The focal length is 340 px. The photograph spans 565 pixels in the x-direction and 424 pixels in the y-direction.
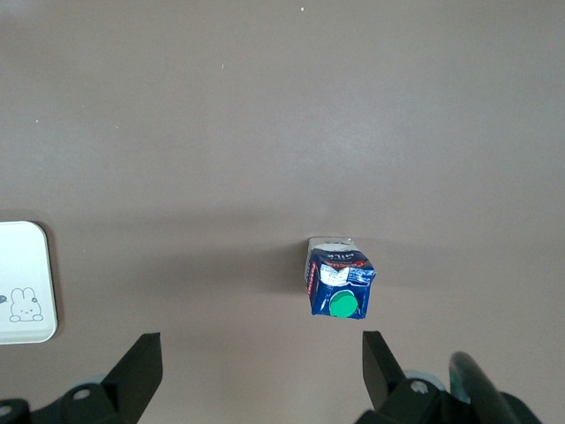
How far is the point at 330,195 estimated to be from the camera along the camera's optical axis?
58.0 centimetres

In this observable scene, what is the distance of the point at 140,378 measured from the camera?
0.418ft

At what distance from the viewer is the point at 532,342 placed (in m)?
0.611

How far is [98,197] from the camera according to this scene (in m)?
0.585

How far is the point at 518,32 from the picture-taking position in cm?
54.2

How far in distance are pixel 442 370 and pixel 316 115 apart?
51.2 cm

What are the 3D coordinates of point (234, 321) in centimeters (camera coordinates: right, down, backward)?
(-9.0, 19.3, -61.2)

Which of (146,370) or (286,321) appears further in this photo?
(286,321)

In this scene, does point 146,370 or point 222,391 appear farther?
point 222,391

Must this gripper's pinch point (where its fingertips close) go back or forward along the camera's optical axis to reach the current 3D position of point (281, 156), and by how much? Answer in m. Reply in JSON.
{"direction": "forward", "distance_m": 0.409}

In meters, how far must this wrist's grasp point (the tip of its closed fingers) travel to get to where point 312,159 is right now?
0.440

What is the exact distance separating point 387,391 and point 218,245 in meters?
0.503

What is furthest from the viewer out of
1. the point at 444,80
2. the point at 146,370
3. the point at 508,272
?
the point at 508,272

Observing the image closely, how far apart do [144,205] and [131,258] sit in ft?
0.322

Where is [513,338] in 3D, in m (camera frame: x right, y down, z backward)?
(0.413, 0.226, -0.611)

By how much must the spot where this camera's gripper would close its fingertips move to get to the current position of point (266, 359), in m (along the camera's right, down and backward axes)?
(-0.023, 0.207, -0.457)

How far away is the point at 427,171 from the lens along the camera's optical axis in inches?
22.57

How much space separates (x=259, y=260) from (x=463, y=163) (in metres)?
0.383

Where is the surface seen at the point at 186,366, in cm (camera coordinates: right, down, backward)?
(-18.0, 28.0, -62.4)

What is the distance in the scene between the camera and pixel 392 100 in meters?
0.558

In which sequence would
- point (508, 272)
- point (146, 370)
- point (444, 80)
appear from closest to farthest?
point (146, 370) → point (444, 80) → point (508, 272)

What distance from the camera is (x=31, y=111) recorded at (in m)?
0.567

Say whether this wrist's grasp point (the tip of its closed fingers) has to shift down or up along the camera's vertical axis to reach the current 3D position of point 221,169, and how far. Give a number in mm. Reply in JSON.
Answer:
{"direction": "up", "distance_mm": 134}

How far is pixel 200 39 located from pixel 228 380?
0.595 metres

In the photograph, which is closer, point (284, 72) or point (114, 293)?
point (284, 72)

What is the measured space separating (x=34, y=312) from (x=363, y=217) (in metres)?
0.606

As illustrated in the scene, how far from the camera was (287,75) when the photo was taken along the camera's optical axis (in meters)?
0.555
